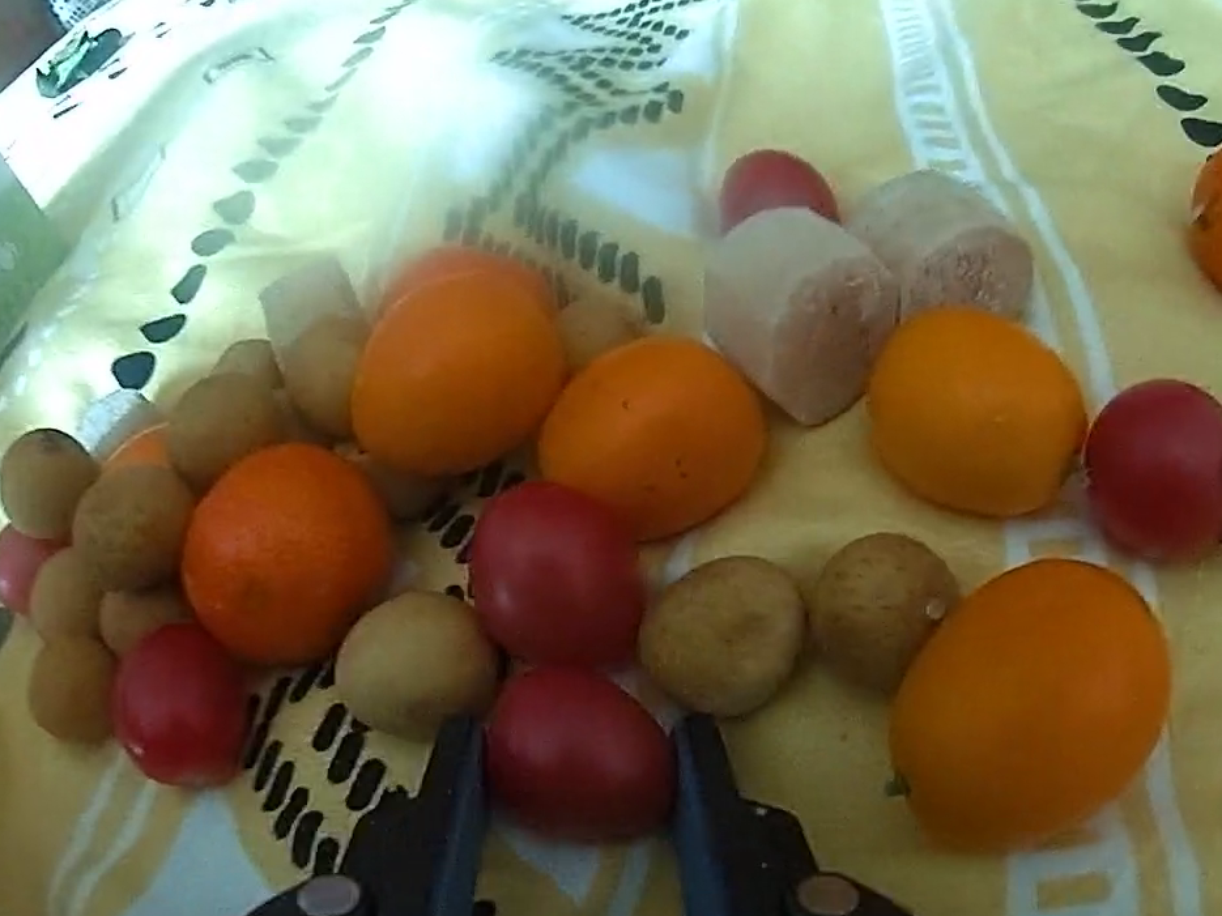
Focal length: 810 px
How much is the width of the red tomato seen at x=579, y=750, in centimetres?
2.5 cm
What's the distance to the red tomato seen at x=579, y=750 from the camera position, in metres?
0.105 m
